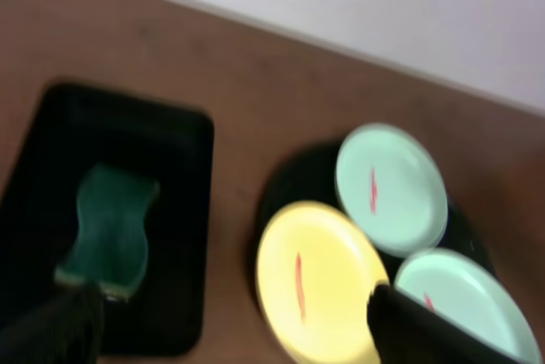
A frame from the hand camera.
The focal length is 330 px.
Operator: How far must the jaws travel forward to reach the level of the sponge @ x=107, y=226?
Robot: approx. 192 mm
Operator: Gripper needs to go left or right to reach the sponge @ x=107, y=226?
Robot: left
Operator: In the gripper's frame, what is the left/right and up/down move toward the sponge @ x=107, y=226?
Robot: 123 mm to the left, then 104 mm down
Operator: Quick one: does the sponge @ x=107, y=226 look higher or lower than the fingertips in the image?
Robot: higher
